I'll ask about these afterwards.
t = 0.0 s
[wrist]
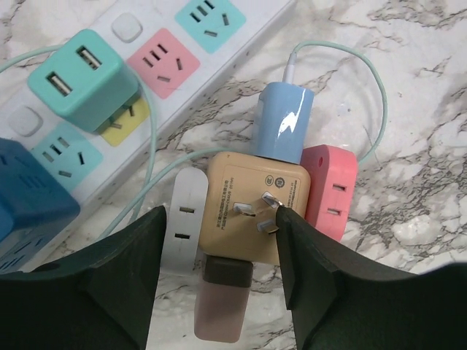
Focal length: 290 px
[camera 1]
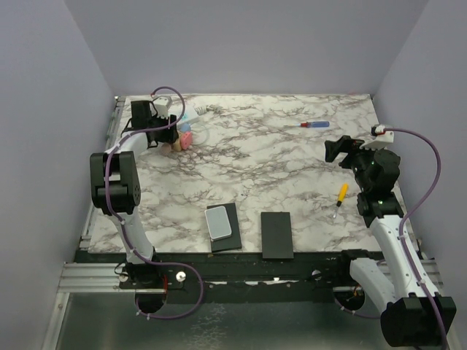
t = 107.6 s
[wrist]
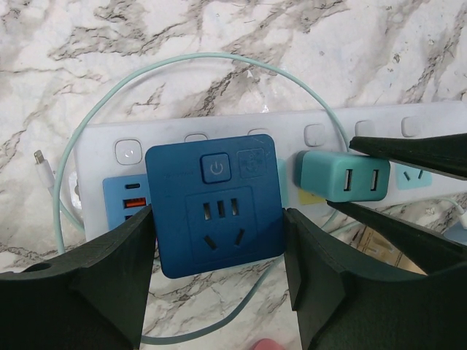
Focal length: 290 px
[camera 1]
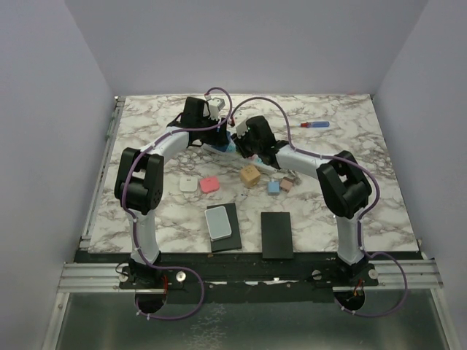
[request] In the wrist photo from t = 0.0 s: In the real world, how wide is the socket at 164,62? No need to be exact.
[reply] approx. 0.03 meters
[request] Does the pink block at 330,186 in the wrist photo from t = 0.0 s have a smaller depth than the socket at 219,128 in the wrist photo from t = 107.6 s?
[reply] yes
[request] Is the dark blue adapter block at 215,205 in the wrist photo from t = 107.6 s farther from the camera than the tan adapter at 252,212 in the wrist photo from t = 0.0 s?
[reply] no
